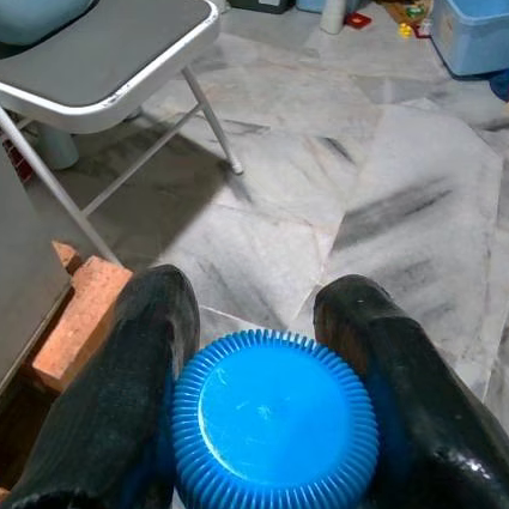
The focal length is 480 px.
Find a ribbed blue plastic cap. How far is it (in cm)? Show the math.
Pixel: (276, 432)
Opposite edges: (174, 444), (377, 444)
Apparent span = 377 − 174 = 203 px
Physical span ≈ 2.8 cm
Distance from the camera = focal length × physical span ÷ apparent span = 480 × 2.8 ÷ 203 = 6.6 cm
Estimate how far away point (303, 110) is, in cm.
134.7
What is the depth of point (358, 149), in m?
1.244
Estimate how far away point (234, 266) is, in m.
1.040
